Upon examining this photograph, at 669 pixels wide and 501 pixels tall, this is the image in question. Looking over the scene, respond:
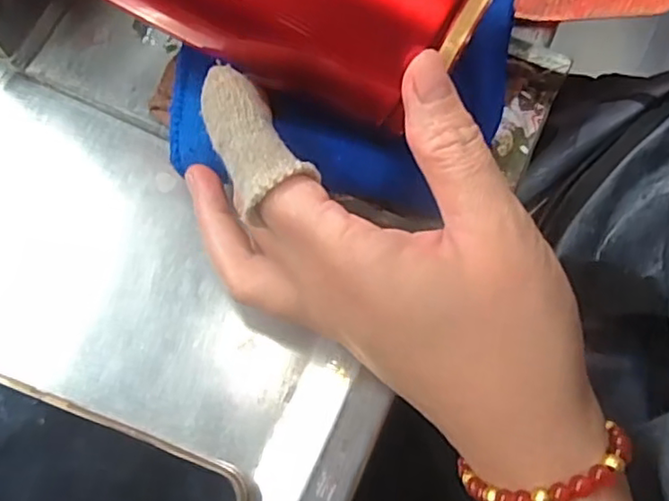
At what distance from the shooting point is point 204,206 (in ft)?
0.77

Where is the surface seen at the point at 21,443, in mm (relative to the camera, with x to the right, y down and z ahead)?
(-124, 76, 242)

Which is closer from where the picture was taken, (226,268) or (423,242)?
(423,242)

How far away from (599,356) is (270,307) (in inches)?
6.11

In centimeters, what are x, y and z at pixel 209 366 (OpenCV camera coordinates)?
(-5.5, 5.0, 26.8)

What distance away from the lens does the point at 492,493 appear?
7.67 inches

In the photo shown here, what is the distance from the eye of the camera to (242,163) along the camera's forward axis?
200mm

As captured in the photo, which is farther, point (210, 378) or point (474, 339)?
point (210, 378)

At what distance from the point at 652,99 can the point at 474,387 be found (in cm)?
25.0

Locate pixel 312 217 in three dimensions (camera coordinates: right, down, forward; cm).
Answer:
(-0.7, -1.0, 19.0)

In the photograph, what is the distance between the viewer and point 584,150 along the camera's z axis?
13.74 inches

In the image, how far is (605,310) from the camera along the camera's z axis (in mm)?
269

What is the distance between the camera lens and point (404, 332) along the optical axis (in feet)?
0.60

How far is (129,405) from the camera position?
263 millimetres

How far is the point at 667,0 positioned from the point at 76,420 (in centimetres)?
34.7

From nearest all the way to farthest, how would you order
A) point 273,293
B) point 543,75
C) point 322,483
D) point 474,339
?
1. point 474,339
2. point 273,293
3. point 322,483
4. point 543,75

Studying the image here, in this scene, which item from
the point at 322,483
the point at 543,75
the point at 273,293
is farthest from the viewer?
the point at 543,75

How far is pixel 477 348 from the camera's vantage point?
177 millimetres

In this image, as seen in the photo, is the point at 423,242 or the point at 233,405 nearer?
the point at 423,242

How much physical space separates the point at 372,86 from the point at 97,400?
0.17 m

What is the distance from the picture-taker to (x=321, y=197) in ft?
0.64

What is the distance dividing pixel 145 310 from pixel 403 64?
15.3cm

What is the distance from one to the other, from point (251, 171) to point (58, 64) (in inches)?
6.09
